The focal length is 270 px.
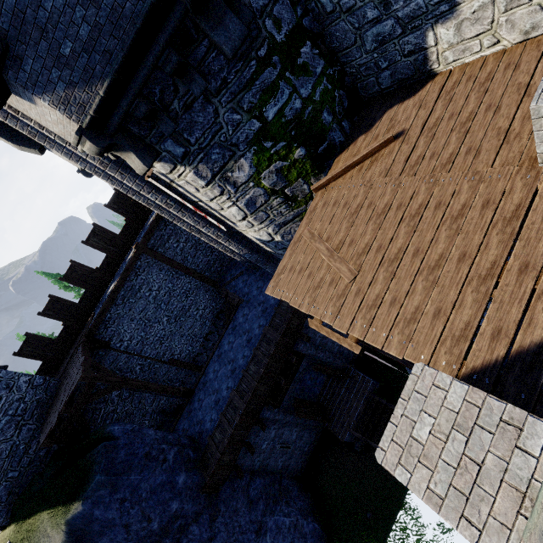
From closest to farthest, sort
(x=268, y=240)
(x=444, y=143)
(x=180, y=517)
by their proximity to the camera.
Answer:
(x=444, y=143)
(x=268, y=240)
(x=180, y=517)

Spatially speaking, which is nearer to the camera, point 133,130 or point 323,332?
point 323,332

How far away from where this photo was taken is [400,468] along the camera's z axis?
236 centimetres

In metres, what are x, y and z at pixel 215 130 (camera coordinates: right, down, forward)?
(-1.22, -3.11, 5.98)

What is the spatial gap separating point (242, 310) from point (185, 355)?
5.70 metres

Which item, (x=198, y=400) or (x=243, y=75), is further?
(x=198, y=400)

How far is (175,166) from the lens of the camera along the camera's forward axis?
6.63 m

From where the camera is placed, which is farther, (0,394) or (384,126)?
(0,394)

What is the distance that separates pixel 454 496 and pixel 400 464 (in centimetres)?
41

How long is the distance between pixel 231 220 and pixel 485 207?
6.47 meters

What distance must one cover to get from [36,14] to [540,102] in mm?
6792

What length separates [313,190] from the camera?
6617mm

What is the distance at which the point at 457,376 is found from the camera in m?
3.21

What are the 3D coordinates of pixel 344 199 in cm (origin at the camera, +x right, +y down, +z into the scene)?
(157, -155, 586)

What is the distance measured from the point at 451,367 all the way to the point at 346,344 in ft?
5.03

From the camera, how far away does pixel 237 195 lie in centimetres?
730

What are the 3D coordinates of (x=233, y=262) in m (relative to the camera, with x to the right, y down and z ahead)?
(-2.28, -0.54, 16.39)

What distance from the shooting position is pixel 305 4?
18.2 feet

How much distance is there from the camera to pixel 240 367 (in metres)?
11.9

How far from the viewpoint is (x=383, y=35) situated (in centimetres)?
541

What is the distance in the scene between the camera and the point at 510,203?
141 inches

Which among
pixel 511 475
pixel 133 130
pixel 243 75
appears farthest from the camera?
pixel 133 130

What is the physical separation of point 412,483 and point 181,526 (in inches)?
463
